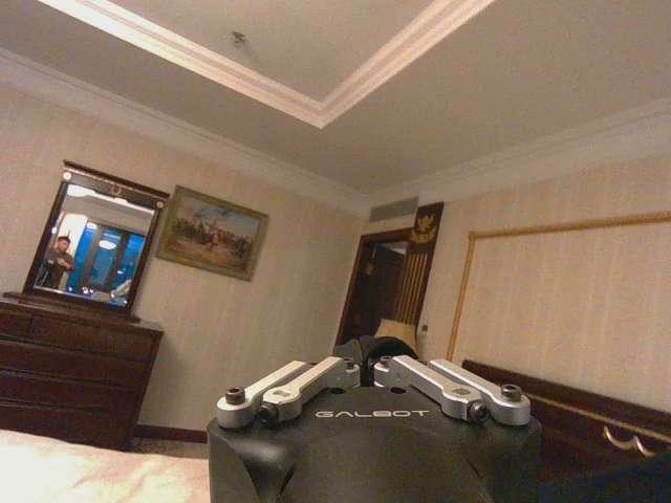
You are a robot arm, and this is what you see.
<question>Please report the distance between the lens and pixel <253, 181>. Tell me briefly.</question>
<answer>About 352 cm from the camera.</answer>
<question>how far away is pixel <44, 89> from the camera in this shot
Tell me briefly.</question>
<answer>I'd say 285 cm.</answer>
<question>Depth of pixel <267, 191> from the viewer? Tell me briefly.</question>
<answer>I'd estimate 358 cm.</answer>
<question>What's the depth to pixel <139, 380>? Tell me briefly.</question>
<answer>Somewhere near 269 cm.</answer>
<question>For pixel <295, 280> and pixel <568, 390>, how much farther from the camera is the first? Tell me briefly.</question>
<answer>Pixel <295, 280> is farther by 191 cm.</answer>
